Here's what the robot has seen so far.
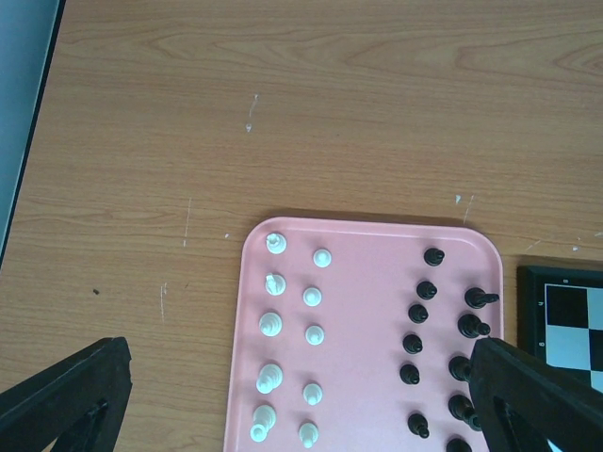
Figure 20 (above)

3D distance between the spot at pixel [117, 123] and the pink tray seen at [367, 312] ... 0.303m
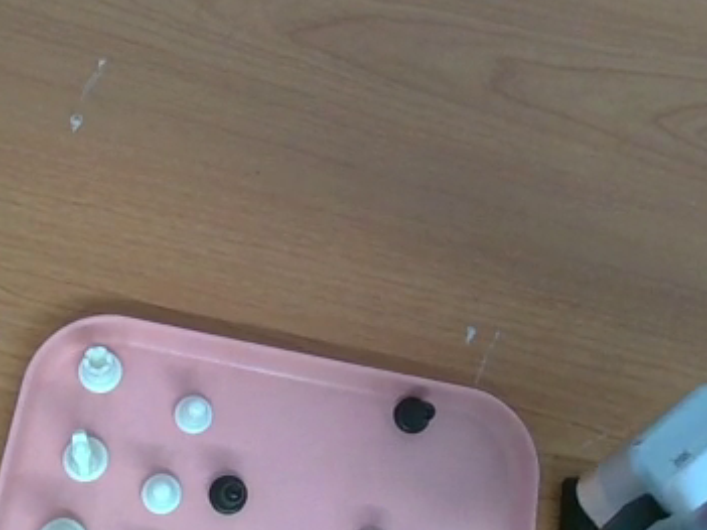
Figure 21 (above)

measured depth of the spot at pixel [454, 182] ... 0.395m
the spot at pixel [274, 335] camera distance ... 0.346m
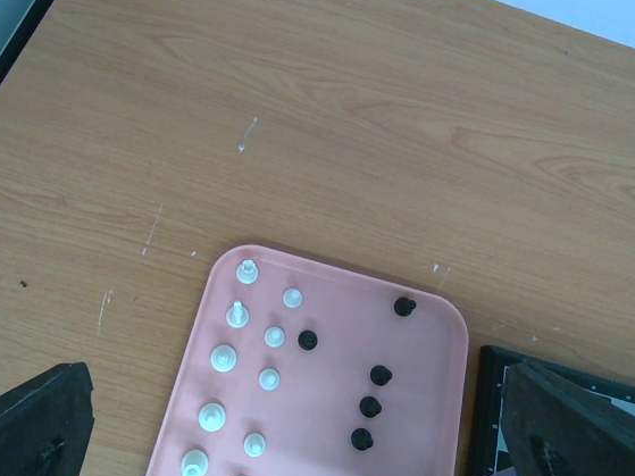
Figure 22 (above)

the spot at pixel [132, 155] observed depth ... 0.381m
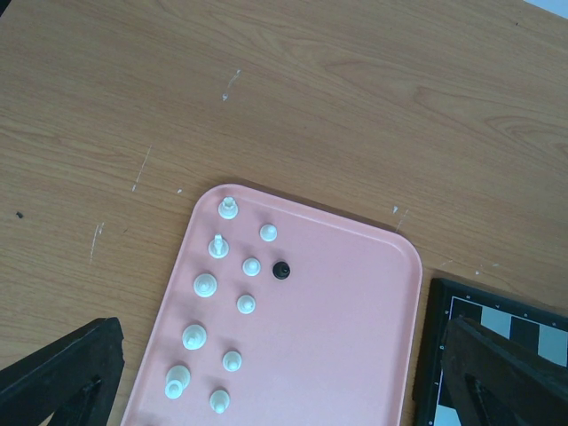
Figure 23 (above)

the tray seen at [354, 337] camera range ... 0.313m
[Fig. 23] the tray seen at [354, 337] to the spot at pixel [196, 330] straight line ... 0.140m
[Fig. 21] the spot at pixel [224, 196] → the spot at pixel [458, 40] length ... 0.153m
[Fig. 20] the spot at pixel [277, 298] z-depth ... 0.322m
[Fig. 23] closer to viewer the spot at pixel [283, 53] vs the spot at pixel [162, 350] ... the spot at pixel [162, 350]
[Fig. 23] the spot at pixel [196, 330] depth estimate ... 0.287m
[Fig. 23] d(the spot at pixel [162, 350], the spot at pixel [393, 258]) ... 0.224m
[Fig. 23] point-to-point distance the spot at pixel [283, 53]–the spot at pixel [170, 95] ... 0.128m
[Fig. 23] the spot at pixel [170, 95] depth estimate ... 0.337m
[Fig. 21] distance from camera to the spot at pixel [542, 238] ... 0.398m
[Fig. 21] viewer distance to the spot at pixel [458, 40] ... 0.423m
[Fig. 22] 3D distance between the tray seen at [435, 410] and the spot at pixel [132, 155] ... 0.334m
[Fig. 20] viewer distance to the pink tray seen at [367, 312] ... 0.316m
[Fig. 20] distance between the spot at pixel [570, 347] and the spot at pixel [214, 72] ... 0.398m
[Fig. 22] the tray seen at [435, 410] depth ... 0.363m
